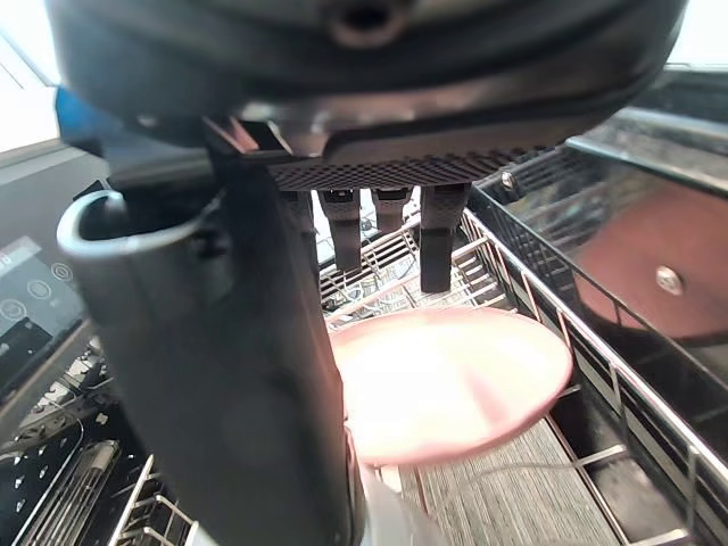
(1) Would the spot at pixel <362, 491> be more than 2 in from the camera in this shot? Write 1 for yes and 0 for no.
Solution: 1
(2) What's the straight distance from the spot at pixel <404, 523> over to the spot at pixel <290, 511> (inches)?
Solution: approx 3.6 in
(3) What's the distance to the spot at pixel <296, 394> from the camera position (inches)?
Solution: It's 2.4 in away.
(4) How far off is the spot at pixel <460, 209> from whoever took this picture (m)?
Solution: It's roughly 0.133 m from the lens.
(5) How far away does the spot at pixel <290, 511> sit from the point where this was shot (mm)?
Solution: It's about 66 mm away.
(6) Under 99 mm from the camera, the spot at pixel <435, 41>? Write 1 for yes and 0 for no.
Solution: 1
